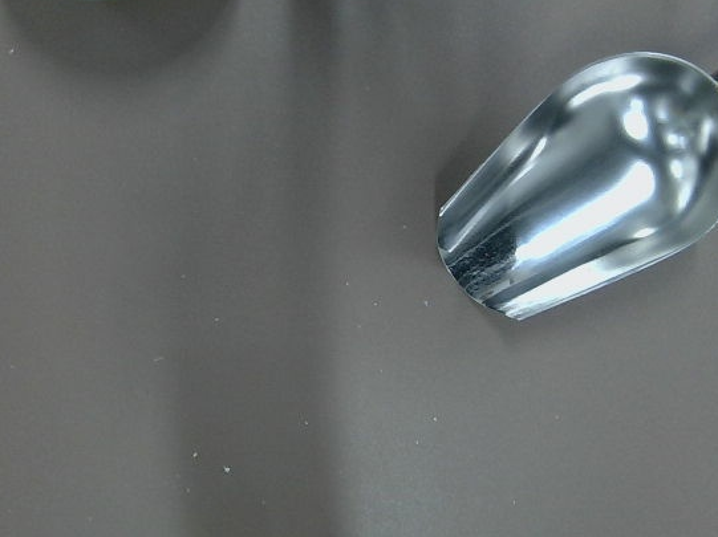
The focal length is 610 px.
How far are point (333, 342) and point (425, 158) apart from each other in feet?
0.362

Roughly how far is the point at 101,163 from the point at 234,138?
7.4 centimetres

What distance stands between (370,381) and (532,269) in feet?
0.339

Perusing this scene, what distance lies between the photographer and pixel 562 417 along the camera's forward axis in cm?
32.9

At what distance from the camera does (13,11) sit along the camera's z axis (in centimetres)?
32.8

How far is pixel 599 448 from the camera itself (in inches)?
12.98

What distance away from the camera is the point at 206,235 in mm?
330

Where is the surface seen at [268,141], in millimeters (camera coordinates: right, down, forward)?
(-48, -68, 327)

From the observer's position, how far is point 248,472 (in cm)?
33.4

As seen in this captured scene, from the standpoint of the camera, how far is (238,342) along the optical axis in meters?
0.331

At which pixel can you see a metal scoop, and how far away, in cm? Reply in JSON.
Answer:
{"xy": [591, 184], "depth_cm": 30.4}

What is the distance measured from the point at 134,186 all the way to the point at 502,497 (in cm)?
26.0

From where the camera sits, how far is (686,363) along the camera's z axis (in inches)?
12.87

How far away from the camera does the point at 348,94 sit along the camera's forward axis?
1.068 ft

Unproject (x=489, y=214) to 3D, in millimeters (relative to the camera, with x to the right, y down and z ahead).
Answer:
(67, -28, 315)
